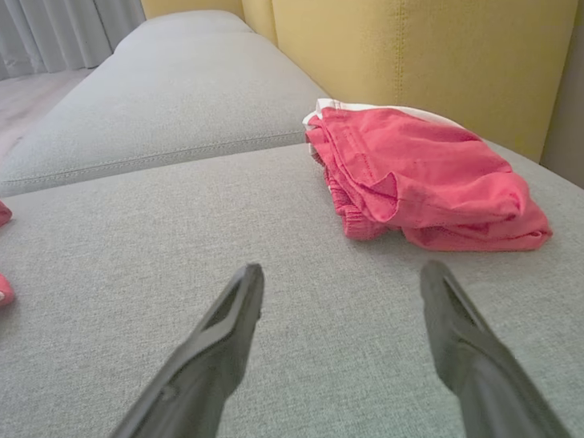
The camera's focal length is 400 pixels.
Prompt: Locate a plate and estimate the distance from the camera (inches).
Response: no plate in view

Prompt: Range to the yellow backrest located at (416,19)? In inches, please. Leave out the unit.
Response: 20.3

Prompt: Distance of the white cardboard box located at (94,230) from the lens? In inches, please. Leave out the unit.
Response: not found

